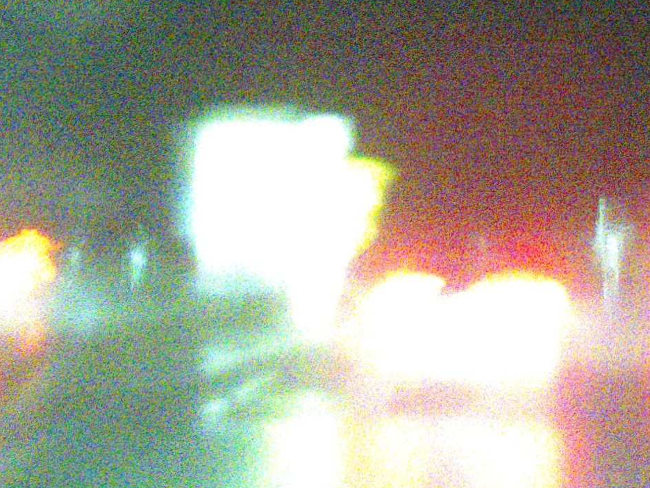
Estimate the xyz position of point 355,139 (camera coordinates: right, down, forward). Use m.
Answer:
(0.54, -1.83, 42.12)

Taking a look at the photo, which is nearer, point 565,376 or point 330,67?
point 565,376

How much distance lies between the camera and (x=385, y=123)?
42.1 meters

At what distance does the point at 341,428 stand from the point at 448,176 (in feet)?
15.8

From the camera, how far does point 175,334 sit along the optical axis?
42140mm

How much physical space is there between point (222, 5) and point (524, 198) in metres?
6.30

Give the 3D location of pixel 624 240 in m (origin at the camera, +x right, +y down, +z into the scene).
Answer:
(7.56, -0.10, 59.97)

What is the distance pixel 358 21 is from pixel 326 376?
20.5 feet

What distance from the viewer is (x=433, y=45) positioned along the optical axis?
138 ft

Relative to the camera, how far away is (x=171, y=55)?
41904mm

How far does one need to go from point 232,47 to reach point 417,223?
447cm

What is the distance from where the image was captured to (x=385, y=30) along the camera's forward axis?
42.0 metres

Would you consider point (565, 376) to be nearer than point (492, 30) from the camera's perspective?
Yes

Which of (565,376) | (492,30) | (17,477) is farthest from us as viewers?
(492,30)

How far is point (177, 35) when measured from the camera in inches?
1657

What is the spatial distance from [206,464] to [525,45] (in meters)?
9.23

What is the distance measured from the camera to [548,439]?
68.7 feet

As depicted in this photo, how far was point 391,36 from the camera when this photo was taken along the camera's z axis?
4201cm

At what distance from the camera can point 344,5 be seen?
4194 centimetres

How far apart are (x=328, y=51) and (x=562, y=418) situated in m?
21.8

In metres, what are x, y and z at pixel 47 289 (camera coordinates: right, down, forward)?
(-6.84, 1.12, 58.86)

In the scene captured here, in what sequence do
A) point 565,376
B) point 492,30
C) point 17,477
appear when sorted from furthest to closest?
1. point 492,30
2. point 565,376
3. point 17,477

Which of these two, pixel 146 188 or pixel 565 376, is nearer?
pixel 565 376
